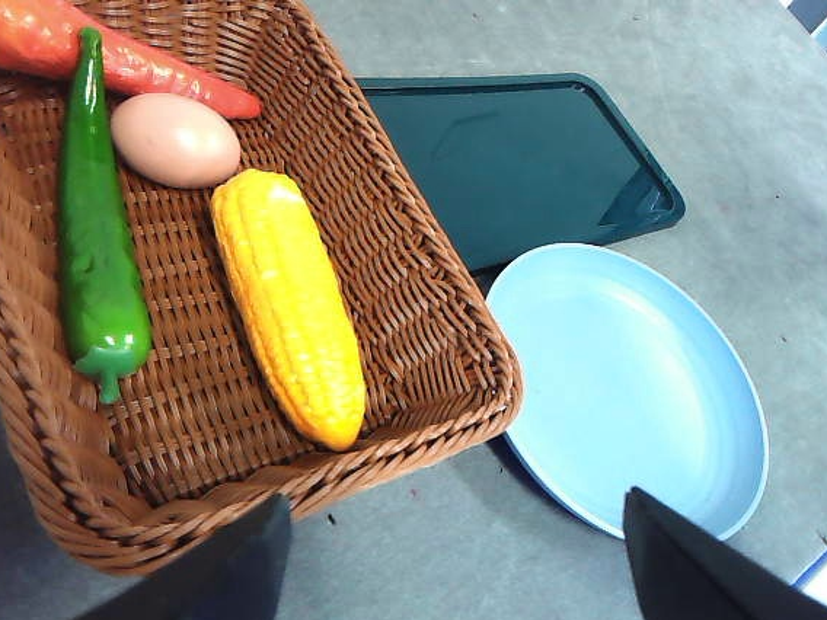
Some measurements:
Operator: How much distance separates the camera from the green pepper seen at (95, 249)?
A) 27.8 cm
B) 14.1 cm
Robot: A
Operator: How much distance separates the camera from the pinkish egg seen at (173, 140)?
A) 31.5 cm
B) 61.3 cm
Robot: A
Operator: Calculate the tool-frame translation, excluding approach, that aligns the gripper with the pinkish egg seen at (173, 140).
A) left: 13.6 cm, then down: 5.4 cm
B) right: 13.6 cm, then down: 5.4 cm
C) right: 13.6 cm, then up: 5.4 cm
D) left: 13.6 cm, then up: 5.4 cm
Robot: D
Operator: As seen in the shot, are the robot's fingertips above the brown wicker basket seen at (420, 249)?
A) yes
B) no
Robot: B
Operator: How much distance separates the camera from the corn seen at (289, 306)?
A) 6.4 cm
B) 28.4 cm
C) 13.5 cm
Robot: B
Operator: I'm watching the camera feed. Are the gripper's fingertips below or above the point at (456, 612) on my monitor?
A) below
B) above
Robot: B
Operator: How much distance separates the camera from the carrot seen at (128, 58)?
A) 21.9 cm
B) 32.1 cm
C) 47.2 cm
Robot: B
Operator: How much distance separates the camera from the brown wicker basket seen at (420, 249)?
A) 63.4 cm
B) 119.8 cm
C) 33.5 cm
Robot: C
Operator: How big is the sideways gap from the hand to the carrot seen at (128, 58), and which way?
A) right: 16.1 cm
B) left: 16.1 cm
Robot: B
